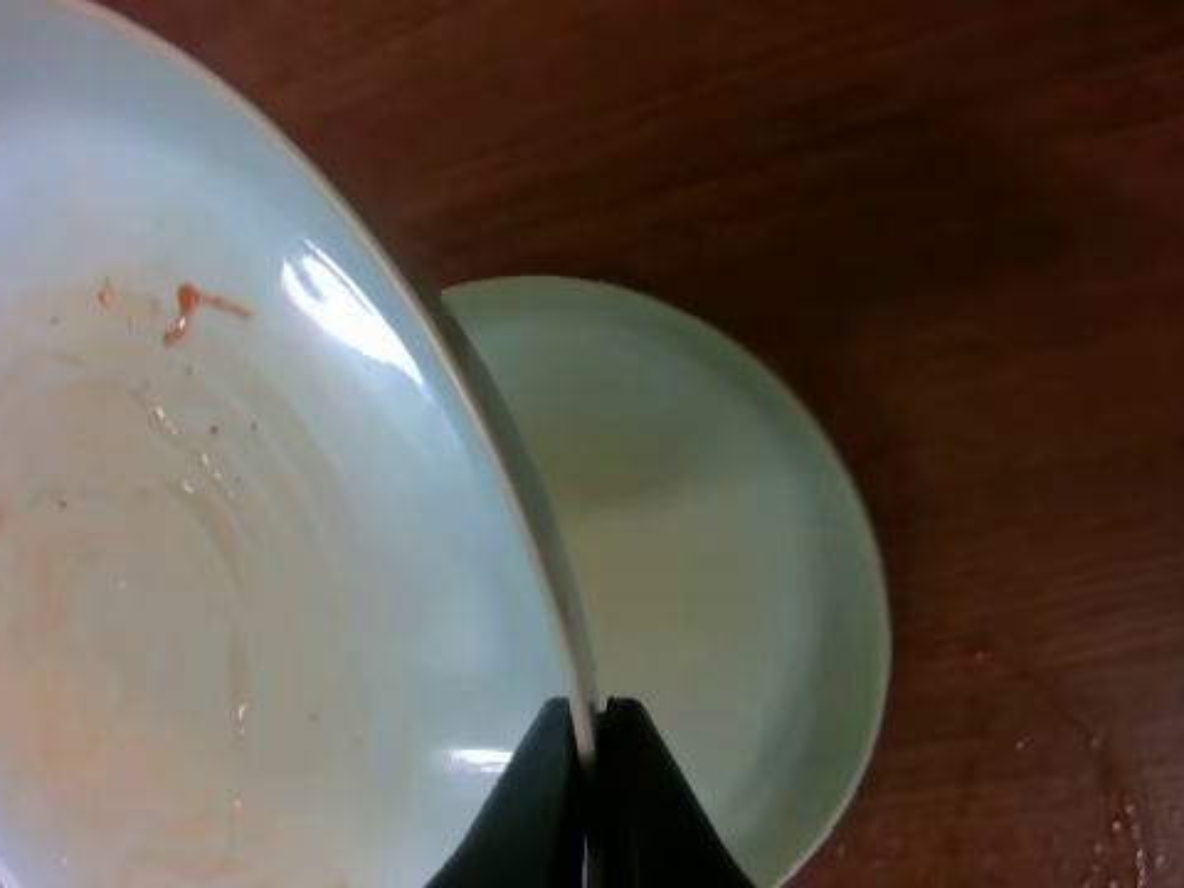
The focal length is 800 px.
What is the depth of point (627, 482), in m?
0.225
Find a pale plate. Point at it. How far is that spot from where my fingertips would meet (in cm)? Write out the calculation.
Where the fingertips would meet: at (590, 734), depth ~ 9.5 cm
Pale plate: at (711, 521), depth ~ 21.9 cm
Ahead = object depth - fingertip depth = 21.9 - 9.5 = 12.4 cm
Right of the fingertips ~ 3.3 cm
Down from the fingertips ~ -1.3 cm
Distance = sqrt(ahead**2 + right**2 + down**2) = sqrt(12.4**2 + 3.3**2 + (-1.3)**2) = 12.9 cm
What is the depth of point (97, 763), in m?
0.154
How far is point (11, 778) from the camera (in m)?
0.159
